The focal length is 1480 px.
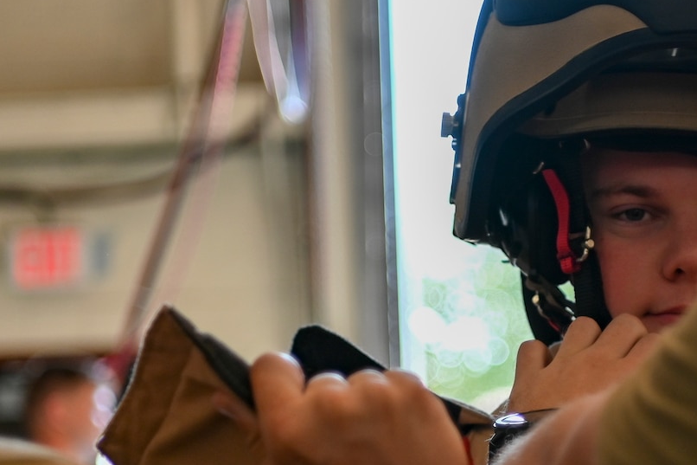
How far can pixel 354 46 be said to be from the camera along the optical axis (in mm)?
5570

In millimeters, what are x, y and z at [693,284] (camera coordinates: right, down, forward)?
(435, 64, 1839)

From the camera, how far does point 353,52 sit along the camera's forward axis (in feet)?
18.3

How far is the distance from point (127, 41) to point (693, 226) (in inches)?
174

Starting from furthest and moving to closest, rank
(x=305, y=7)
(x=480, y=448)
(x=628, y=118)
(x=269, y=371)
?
(x=305, y=7)
(x=628, y=118)
(x=480, y=448)
(x=269, y=371)

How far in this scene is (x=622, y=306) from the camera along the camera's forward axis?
1.90 metres

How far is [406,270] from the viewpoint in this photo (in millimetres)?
5531

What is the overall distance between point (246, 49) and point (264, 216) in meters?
0.64

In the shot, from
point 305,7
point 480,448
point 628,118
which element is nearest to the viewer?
point 480,448

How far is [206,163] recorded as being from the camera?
18.8ft

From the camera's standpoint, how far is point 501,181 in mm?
2035

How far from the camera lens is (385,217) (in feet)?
18.2

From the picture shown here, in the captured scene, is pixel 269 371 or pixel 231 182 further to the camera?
pixel 231 182

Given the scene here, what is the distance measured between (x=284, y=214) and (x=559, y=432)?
4.77 m

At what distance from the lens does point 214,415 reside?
1.27 meters

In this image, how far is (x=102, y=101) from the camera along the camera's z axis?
19.2 feet

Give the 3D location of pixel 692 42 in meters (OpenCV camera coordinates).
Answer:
(0.42, -0.23, 1.78)

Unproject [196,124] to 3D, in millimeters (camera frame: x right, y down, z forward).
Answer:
(-558, -397, 5653)

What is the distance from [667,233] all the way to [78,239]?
4249 millimetres

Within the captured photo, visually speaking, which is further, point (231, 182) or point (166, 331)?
point (231, 182)

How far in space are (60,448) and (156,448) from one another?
12.9ft

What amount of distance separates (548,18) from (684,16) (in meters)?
0.18

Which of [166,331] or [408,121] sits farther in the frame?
[408,121]
